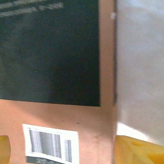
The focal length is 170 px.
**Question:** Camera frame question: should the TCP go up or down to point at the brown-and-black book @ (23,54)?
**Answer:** Up.

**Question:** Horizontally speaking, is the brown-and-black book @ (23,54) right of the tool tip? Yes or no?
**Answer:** No.

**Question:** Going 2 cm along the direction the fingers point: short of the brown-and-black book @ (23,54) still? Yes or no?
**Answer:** Yes.

